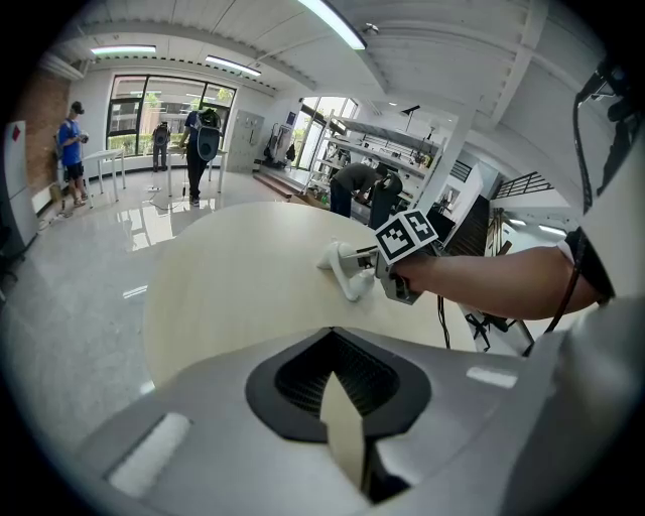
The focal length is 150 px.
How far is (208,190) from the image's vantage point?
234.2 cm

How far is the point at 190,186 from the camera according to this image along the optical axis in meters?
1.63

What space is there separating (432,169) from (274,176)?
4095mm

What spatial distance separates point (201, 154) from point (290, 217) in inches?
71.78

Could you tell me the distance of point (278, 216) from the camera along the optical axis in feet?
1.88

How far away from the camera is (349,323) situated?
28.7cm

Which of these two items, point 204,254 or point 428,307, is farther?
point 428,307

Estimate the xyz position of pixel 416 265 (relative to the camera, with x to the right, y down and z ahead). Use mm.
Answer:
(152, 18, 234)

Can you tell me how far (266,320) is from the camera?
0.759 ft

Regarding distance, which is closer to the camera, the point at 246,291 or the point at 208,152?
the point at 246,291

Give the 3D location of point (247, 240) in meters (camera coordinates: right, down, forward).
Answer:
(-0.212, -0.039, 0.383)

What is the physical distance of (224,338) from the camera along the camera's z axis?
0.592 feet

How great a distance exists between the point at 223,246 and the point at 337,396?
0.38m

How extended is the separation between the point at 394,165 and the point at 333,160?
3.579ft

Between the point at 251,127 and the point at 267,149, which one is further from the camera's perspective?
the point at 267,149

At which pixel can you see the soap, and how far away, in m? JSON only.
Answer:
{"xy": [338, 261], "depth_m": 0.366}

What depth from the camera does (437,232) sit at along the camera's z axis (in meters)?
3.38

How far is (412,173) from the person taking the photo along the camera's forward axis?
2.00 metres
